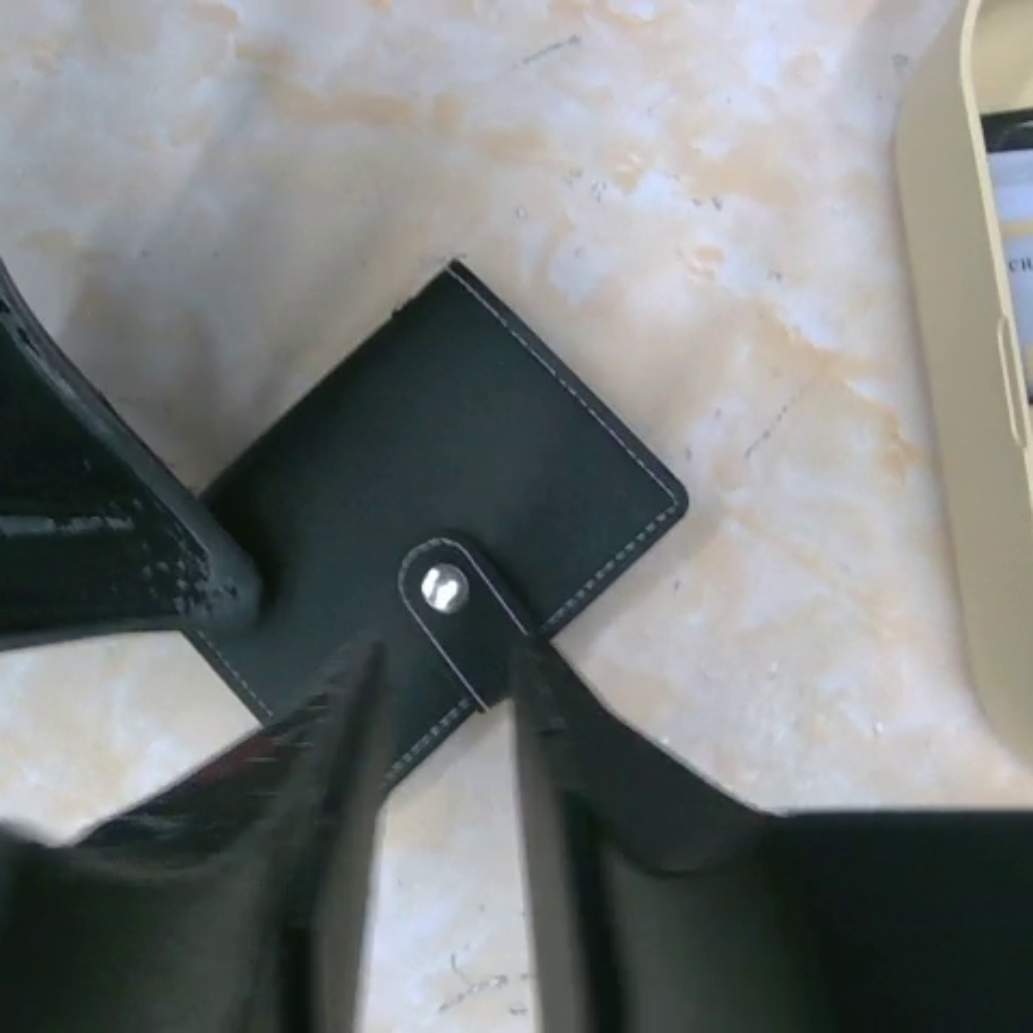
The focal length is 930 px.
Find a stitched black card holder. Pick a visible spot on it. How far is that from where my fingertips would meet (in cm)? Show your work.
Where the fingertips would meet: at (453, 651), depth ≈ 14.9 cm
Stitched black card holder: at (448, 440), depth ≈ 20.9 cm
Forward = object depth − fingertip depth = 20.9 − 14.9 = 6.0 cm
Right of the fingertips ≈ -0.3 cm
Down from the fingertips ≈ -3.9 cm
Total distance = √(forward² + right² + down²) = √(6.0² + (-0.3)² + (-3.9)²) = 7.2 cm
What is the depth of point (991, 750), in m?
0.211
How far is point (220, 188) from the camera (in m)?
0.229
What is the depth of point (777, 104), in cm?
22.1
